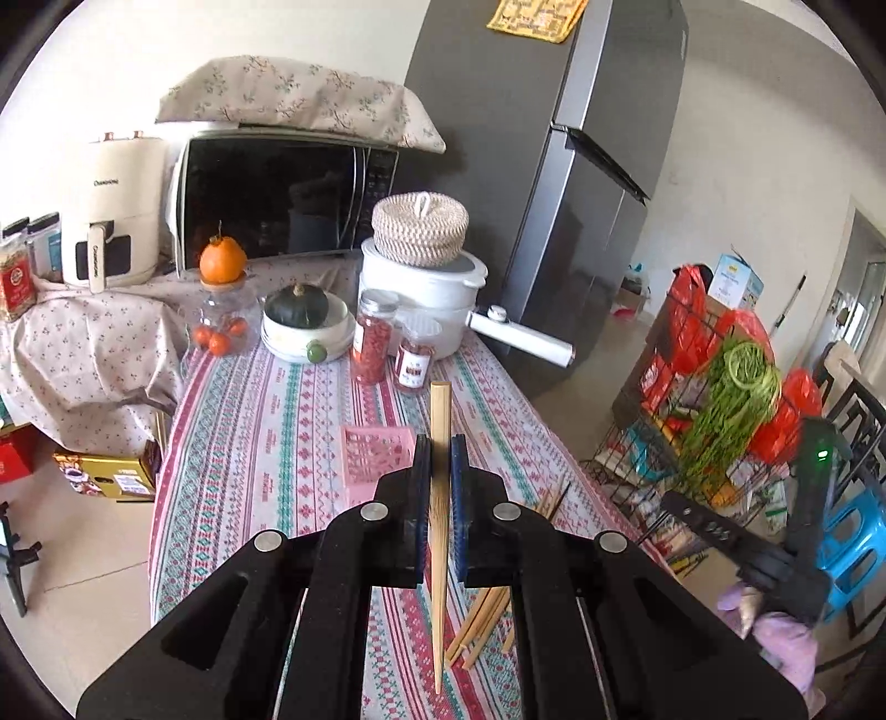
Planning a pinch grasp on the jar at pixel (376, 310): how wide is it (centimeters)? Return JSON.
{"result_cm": 5.5}
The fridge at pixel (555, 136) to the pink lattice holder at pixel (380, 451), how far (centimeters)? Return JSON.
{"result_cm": 68.0}
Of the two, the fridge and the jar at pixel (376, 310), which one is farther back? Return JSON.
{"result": "fridge"}
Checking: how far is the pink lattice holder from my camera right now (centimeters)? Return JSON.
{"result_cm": 32.4}
